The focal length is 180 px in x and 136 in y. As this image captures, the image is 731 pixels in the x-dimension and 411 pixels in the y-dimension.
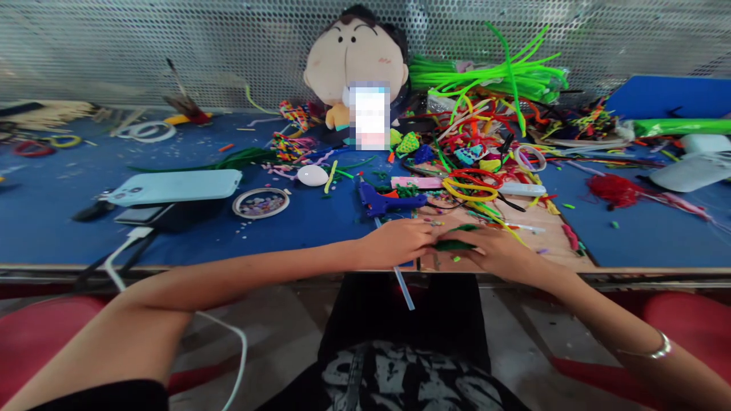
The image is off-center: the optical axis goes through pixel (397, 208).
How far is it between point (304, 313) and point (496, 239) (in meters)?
1.18

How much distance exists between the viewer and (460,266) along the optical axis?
265mm

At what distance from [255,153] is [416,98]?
1.489 ft

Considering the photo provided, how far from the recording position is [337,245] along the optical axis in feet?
0.72

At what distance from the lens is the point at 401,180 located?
0.37m

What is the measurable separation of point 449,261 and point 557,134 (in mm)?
565

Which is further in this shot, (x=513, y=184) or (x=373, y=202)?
(x=513, y=184)

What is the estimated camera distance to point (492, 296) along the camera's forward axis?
107.0 cm

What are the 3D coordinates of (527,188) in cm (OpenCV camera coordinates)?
(25.5, -5.1, 35.8)

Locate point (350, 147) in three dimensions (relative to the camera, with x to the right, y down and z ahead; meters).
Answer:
(-0.116, -0.197, 0.451)

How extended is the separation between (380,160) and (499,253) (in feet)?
1.13

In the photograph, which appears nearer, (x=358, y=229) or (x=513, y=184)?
(x=358, y=229)

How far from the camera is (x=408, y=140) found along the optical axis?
1.368 ft

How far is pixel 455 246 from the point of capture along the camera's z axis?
0.25 metres

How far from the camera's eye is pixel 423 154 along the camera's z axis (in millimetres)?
410

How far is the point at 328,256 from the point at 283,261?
0.165 feet

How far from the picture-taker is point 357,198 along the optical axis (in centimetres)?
34.4

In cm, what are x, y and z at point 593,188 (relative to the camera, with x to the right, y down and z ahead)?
(41.9, -5.4, 39.0)

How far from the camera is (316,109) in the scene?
548 millimetres

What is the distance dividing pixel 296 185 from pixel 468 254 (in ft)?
1.15
